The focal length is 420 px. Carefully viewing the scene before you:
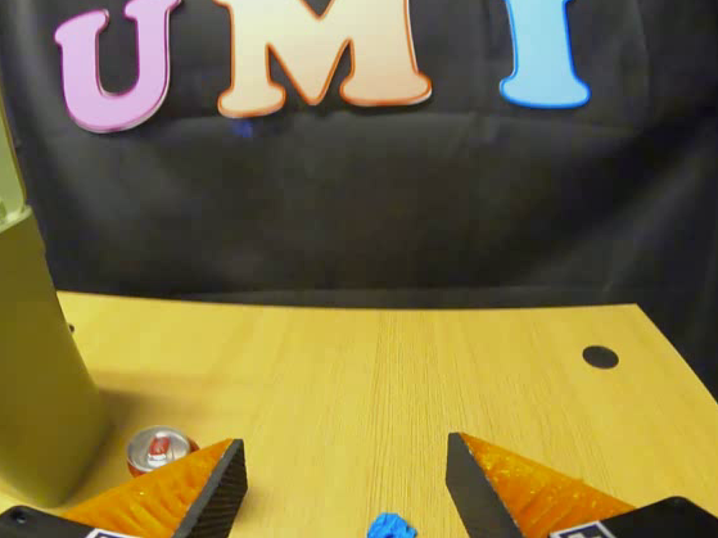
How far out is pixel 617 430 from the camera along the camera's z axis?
342 millimetres

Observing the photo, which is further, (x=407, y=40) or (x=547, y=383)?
(x=407, y=40)

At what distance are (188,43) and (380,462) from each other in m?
0.773

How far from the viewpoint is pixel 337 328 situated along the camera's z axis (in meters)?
0.551

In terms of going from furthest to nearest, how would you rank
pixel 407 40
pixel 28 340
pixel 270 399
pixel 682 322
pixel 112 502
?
pixel 682 322 → pixel 407 40 → pixel 270 399 → pixel 28 340 → pixel 112 502

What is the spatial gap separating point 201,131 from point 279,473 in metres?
0.621

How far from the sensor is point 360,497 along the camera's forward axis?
30.0 cm

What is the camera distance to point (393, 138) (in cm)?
65.9

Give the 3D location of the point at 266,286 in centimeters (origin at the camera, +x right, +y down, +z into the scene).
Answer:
(-16.9, 3.6, 76.5)

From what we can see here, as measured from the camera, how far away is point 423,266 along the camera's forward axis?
735 millimetres

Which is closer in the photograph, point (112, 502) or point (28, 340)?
point (112, 502)

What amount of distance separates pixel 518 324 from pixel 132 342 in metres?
0.527

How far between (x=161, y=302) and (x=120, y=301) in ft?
0.277

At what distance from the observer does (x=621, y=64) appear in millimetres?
583

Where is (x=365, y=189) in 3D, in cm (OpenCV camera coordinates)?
(1.2, -15.1, 69.1)

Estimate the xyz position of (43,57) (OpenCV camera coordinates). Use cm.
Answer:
(-62.6, -50.6, 56.9)

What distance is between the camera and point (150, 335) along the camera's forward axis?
0.530 metres

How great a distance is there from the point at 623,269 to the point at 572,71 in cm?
43.0

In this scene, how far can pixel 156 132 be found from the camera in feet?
2.196

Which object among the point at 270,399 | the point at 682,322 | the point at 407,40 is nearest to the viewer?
the point at 270,399

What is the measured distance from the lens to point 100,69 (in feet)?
2.020

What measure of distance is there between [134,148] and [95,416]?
1.856 feet

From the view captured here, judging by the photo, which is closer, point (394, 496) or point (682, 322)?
point (394, 496)
